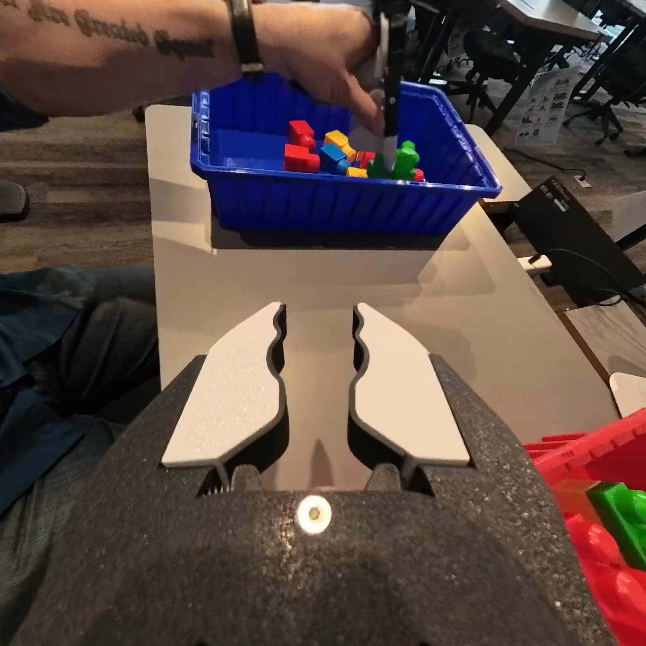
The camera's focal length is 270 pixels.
Query: distance from camera to point column 15, row 26? I need it in cm. Answer in JSON.
Result: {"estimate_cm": 21.7}
Query: Compute the norm of the vector from point column 15, row 26 to point column 615, row 527. I need it in cm. Answer in JSON.
Result: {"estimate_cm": 67.7}
Query: Checking: how far is point column 321, row 265 from point column 526, row 190? I need it in cm. Answer in JSON.
Result: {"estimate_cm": 54.4}
Query: How far apart, point to point, are point column 17, row 71 and point column 552, row 264? I need it in cm. Answer in JSON.
Result: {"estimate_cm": 77.2}
Query: I need to know which is nearer the camera, point column 526, row 190 or point column 321, row 265. Answer in JSON.
Result: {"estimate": "point column 321, row 265"}
Query: Tell me whether point column 552, row 264 is closer to the camera than point column 17, row 71. Answer in JSON.
Result: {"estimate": false}
